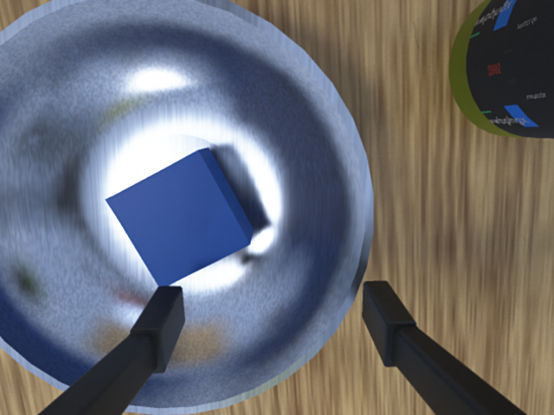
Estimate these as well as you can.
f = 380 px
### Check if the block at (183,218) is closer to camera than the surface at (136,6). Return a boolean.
False

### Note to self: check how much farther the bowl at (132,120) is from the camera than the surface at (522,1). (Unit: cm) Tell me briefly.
The bowl at (132,120) is farther by 4.4 centimeters.

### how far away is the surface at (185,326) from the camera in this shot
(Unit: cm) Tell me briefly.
Close to 16.9 centimeters.

